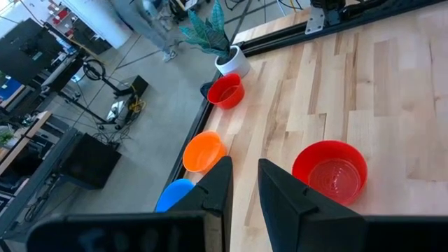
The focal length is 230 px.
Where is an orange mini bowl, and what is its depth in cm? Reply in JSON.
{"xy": [204, 152], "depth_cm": 62.8}
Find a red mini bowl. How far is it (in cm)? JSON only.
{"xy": [330, 165], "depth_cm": 42.1}
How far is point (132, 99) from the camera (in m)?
3.370
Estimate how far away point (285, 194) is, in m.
0.070
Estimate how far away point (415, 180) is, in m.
0.340
